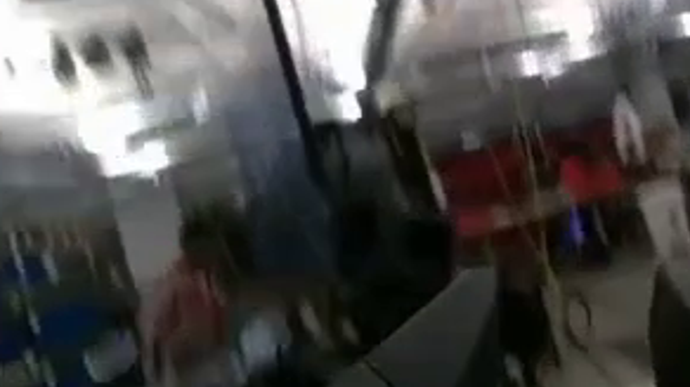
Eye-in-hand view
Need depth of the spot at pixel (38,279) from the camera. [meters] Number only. 4.53
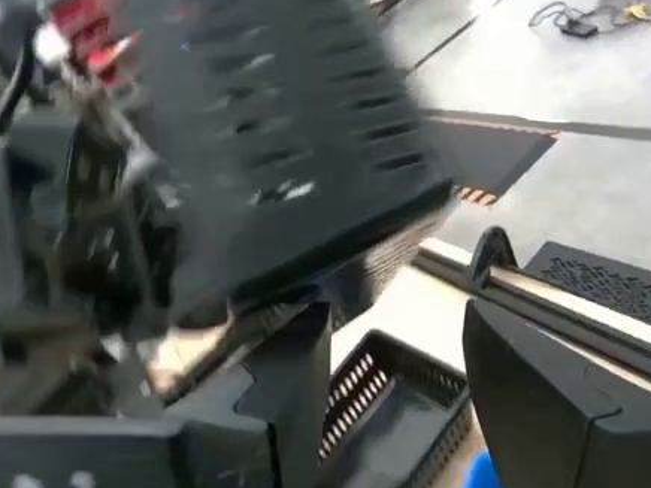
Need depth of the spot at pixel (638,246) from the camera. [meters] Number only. 1.46
